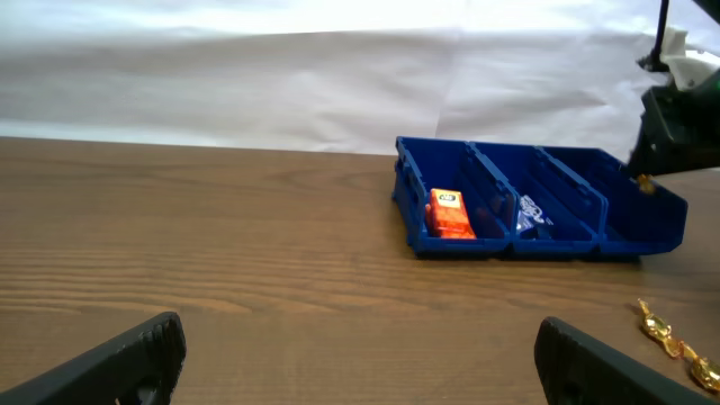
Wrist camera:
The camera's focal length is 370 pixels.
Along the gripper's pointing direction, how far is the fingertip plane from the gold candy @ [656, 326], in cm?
19.0

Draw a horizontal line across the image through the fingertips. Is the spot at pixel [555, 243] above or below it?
above

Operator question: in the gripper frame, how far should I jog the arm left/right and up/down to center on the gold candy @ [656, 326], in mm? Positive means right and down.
[264, 172]

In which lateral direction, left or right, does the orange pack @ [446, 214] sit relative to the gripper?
right

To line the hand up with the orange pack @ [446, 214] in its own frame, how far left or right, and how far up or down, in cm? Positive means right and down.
[8.3, 11.3]

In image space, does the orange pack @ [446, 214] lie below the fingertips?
no

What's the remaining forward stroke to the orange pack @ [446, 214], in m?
0.284

